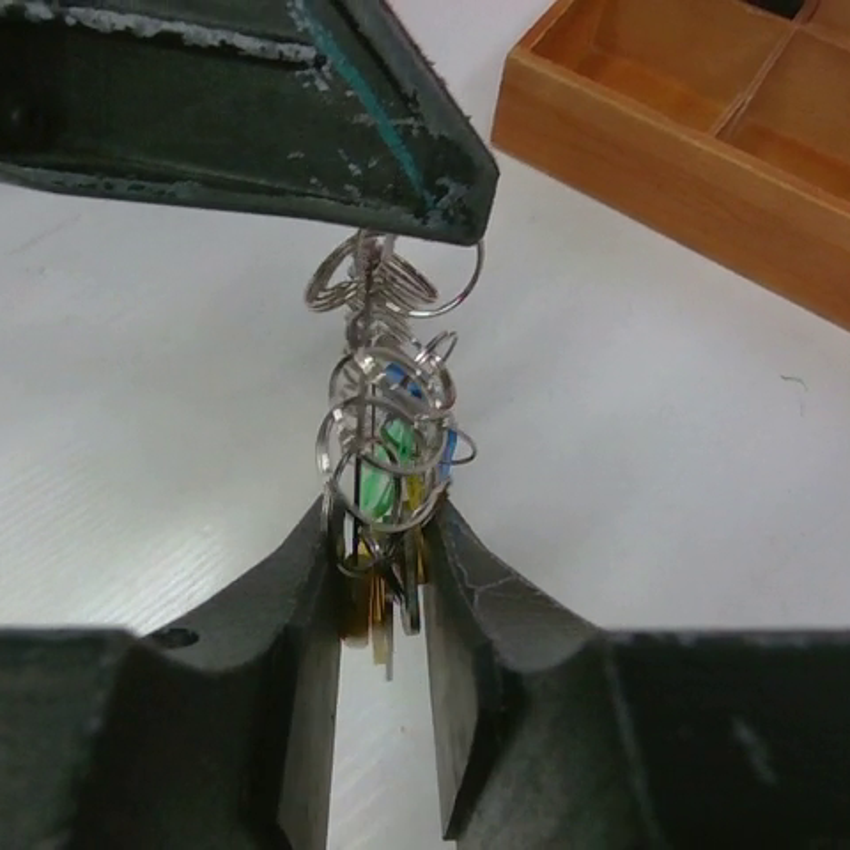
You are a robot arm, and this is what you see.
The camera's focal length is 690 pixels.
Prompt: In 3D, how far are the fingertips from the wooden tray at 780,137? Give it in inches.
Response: The fingertips are 11.6 inches from the wooden tray at 780,137.

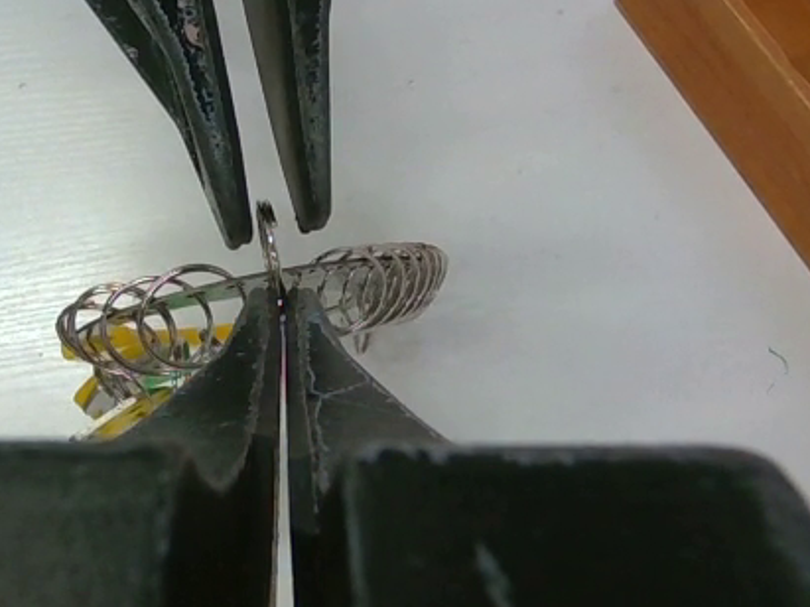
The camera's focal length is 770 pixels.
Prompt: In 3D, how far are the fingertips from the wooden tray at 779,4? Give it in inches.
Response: The fingertips are 12.7 inches from the wooden tray at 779,4.

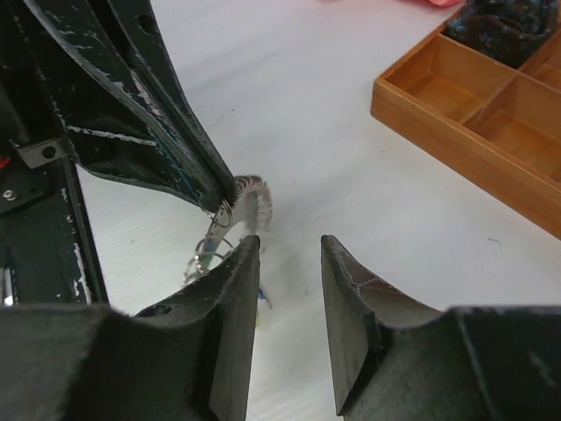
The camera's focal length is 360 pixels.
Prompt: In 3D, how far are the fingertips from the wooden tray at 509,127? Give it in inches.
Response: The fingertips are 11.6 inches from the wooden tray at 509,127.

